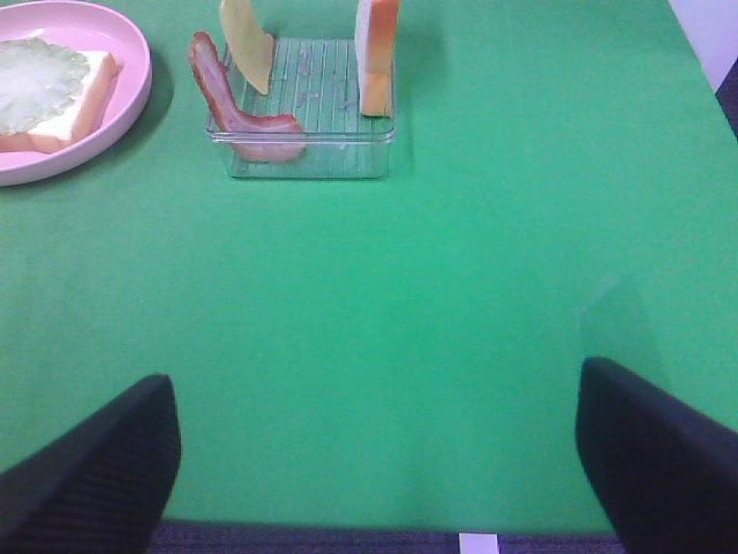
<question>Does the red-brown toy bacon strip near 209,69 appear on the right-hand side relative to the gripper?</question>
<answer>No</answer>
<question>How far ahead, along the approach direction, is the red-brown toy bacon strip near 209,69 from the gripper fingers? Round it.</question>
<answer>Approx. 13 in</answer>
